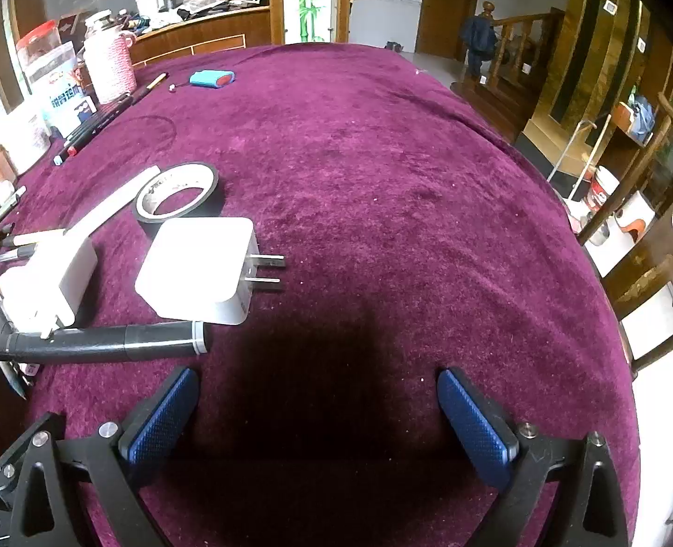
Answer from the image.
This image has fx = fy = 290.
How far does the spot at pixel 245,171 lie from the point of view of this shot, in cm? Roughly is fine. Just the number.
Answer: 19
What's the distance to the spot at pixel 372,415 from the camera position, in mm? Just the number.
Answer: 103
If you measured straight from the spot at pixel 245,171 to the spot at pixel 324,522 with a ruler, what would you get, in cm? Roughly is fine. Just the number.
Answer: 21
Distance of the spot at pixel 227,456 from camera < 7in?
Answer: Yes
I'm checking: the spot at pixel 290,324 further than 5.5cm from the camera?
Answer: Yes
